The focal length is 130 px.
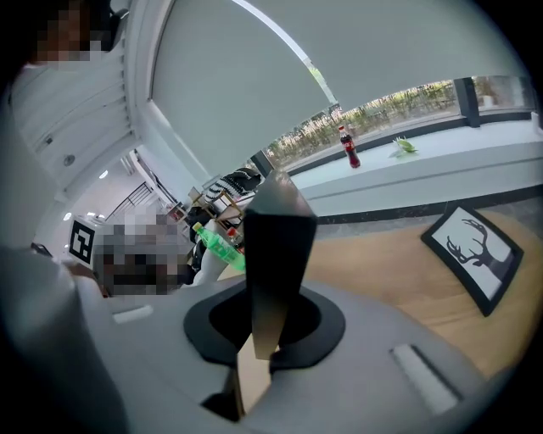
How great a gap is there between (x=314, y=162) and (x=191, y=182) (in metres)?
1.852

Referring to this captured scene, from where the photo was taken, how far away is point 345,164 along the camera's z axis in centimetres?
74.2

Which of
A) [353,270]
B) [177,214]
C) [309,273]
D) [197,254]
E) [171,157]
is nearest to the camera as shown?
[353,270]

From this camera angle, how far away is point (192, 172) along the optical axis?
1.634 metres

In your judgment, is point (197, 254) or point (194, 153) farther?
point (194, 153)

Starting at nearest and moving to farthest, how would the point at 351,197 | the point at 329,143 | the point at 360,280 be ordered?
the point at 360,280, the point at 351,197, the point at 329,143

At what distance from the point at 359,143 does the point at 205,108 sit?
1.355 metres

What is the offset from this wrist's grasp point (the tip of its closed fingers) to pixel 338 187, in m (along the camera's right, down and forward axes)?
(0.416, -0.203, 0.612)

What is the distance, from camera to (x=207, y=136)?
4.026ft

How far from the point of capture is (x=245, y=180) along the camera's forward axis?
1.011 metres

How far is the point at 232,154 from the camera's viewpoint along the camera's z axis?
1.263 meters

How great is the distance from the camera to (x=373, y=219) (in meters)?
0.724

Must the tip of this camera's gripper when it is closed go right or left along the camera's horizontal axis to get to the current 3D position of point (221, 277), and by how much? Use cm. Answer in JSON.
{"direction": "left", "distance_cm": 20.8}

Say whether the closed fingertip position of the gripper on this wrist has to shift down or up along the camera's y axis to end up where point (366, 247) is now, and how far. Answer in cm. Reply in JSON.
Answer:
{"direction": "down", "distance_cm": 2.8}

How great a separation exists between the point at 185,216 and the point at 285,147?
9.033 ft

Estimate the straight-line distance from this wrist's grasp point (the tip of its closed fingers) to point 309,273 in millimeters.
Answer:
245

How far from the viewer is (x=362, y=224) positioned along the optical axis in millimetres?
786

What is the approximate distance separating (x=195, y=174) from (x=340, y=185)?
182.6 centimetres

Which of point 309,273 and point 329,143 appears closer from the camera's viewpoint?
point 309,273

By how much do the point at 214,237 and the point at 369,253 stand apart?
0.447m

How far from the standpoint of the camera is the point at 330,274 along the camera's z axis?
26.4 centimetres

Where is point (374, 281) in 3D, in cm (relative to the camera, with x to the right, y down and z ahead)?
(20.1, 13.5, 19.0)

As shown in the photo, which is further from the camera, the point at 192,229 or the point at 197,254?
the point at 192,229

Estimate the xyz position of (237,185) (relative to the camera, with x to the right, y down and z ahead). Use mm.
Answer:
(-260, -212, 969)

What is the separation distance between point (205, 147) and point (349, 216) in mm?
1673

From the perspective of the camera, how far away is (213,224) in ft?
4.726

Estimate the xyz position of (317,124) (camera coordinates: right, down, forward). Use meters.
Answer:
(0.349, -0.654, 0.809)
